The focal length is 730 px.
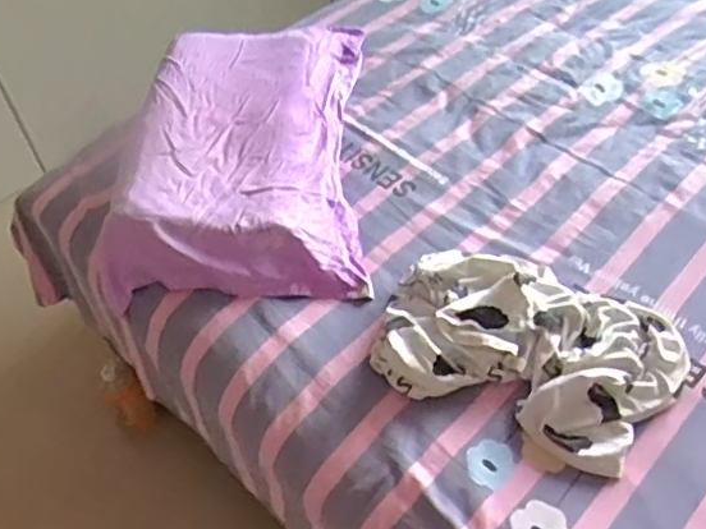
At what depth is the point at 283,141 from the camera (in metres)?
1.233

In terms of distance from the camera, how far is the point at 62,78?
6.755ft

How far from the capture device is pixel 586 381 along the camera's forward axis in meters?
0.939

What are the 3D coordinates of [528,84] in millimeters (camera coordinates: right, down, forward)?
(335, -342, 1390)

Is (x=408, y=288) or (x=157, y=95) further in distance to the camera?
(x=157, y=95)

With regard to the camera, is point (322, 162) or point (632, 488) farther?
point (322, 162)

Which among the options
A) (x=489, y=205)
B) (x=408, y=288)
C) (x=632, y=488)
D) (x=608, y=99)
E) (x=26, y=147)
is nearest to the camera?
(x=632, y=488)

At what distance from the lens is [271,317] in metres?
1.088

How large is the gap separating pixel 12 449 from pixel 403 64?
4.739 ft

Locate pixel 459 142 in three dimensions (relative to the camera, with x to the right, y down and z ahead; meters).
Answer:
(0.191, -0.218, 1.305)

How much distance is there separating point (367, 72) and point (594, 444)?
33.56 inches

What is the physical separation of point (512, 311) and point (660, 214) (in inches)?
13.81

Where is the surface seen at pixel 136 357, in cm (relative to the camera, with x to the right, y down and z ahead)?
(-37.0, 15.8, 124.6)

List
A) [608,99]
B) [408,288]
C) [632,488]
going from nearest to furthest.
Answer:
[632,488]
[408,288]
[608,99]

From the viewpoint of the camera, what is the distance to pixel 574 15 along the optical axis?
1547 mm

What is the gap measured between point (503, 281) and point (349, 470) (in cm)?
33.2

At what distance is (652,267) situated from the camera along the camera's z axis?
1099 millimetres

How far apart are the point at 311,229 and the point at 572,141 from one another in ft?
1.643

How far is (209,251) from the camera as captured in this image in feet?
3.638

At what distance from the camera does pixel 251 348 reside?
1054 mm

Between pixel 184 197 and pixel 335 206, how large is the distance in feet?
0.797

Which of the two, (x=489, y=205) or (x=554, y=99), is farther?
(x=554, y=99)

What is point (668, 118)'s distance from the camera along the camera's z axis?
1.305 meters
